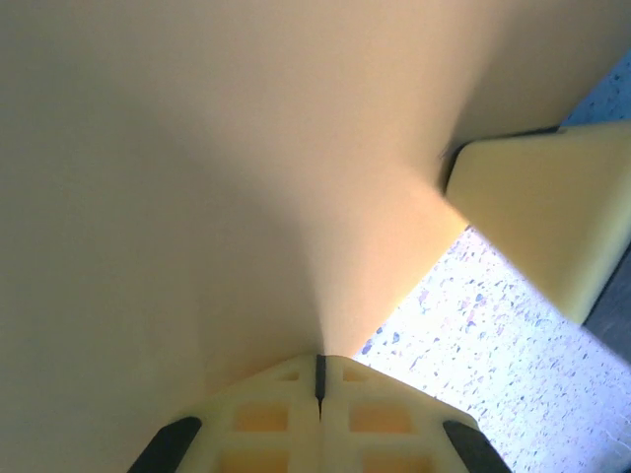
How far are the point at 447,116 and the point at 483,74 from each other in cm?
1.3

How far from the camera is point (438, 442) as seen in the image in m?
0.057

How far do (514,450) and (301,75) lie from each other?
0.198 m

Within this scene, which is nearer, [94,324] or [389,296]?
[94,324]

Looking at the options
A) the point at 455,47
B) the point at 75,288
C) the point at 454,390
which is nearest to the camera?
the point at 75,288

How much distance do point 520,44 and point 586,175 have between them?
0.044m

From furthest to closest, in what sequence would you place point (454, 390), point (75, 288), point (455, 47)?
point (454, 390) → point (455, 47) → point (75, 288)

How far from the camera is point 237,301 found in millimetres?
77

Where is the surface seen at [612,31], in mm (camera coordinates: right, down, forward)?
(82, -57, 105)

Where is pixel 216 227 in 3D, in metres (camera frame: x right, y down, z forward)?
(-0.018, -0.002, 0.069)

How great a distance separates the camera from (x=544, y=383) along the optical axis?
0.558ft

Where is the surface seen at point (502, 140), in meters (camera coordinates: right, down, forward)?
(0.039, -0.020, 0.080)

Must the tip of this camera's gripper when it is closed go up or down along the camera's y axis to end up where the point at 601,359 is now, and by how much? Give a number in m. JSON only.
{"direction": "down", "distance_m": 0.029}

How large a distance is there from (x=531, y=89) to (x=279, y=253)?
3.06 inches

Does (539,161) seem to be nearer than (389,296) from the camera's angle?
Yes

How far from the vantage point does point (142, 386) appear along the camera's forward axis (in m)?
0.073

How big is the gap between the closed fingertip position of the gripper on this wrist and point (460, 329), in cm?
5.2

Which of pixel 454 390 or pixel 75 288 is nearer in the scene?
pixel 75 288

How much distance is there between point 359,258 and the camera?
8.8cm

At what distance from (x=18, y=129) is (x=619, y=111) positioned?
15.7cm

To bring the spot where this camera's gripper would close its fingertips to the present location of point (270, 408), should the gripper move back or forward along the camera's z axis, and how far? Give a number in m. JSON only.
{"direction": "back", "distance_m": 0.023}

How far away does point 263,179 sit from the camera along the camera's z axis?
2.77 inches

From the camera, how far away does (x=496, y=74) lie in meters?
0.090

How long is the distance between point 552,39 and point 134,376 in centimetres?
12.2

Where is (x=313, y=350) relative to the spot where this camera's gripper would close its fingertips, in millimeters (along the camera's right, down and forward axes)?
(-2, -7, -1)

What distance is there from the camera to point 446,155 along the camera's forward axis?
0.091 meters

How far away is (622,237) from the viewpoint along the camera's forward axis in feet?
0.201
